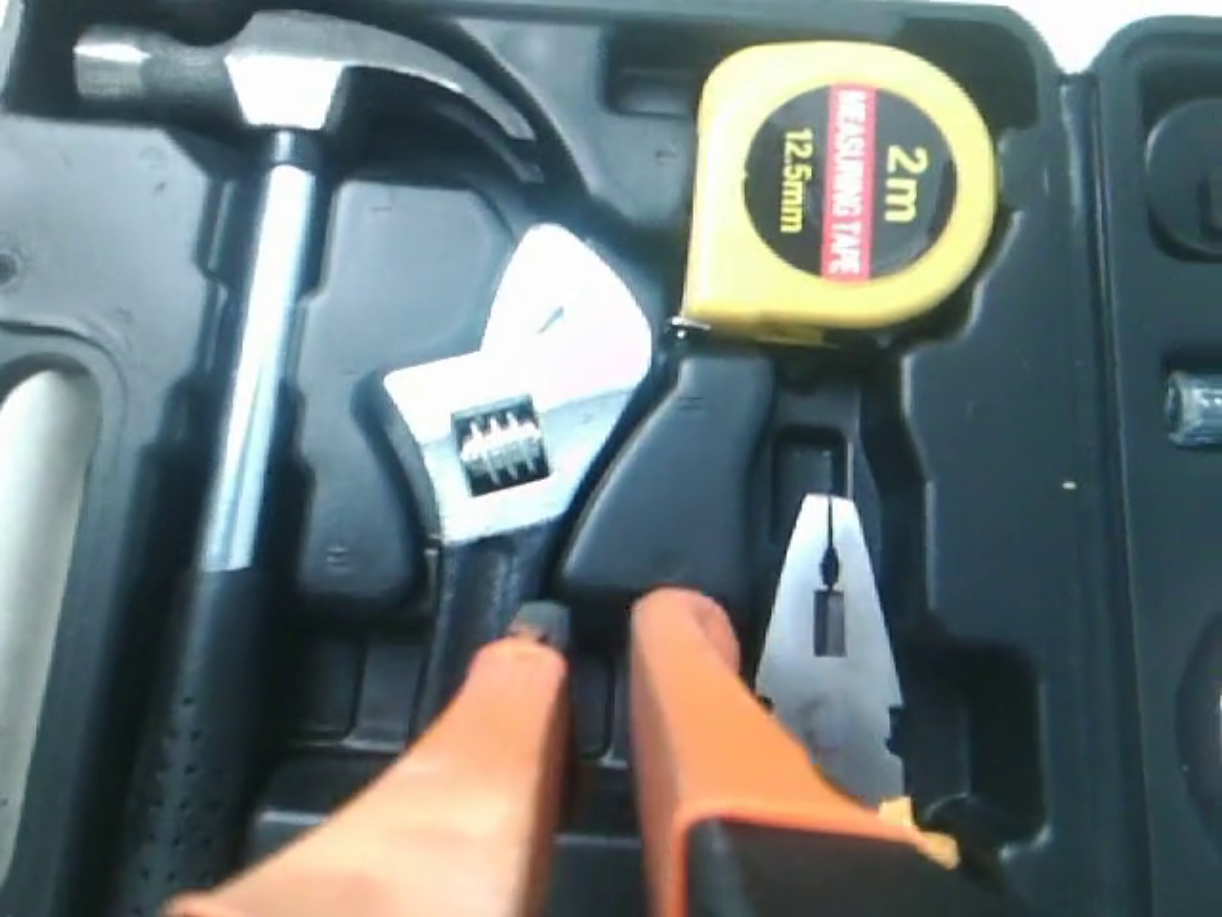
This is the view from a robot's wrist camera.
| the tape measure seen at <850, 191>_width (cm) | 5 |
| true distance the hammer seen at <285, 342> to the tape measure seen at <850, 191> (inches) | 4 |
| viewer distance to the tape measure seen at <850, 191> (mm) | 172 |
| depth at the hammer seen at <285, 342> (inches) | 7 |
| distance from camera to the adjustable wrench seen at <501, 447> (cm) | 17 |
